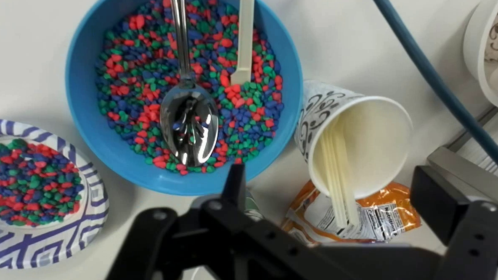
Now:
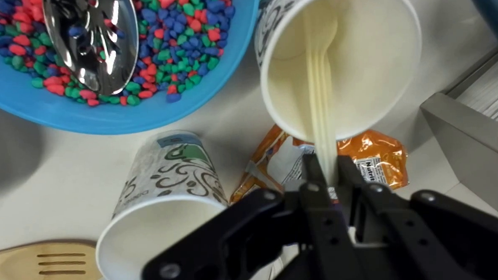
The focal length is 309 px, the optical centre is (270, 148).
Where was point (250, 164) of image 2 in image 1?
[290, 211]
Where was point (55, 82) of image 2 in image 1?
[160, 160]
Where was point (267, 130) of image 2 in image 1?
[302, 184]
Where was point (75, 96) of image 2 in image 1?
[173, 168]
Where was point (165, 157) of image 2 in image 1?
hidden
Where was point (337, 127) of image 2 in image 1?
[361, 186]
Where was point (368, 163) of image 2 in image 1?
[386, 208]
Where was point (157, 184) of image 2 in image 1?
hidden
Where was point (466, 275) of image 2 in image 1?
on the gripper
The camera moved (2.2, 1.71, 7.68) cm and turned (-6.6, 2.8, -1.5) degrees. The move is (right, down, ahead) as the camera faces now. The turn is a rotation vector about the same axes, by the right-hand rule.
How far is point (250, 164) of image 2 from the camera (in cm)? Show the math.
Match in image 1: (290, 211)
Lens distortion: small
Corrected for the turn = (290, 211) rotated by (6.6, -2.8, 1.5) degrees = (273, 175)
Parallax in x = 273 - 250 = 23 px
Pixels from centre = 273 - 270 = 3 px
Depth = (focal length * move right - pixels from centre * move ahead) / parallax = (309 * 2.2 - 3 * 7.68) / 23 = (679.8 - 23.04) / 23 = 656.76 / 23 = 28.6 cm
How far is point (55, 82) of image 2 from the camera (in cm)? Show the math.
Match in image 1: (160, 160)
Lens distortion: small
Corrected for the turn = (160, 160) rotated by (6.6, -2.8, 1.5) degrees = (143, 121)
Parallax in x = 143 - 55 = 88 px
Pixels from centre = 143 - 270 = -127 px
Depth = (focal length * move right - pixels from centre * move ahead) / parallax = (309 * 2.2 - (-127) * 7.68) / 88 = (679.8 - (-975.36)) / 88 = 1655.16 / 88 = 18.8 cm
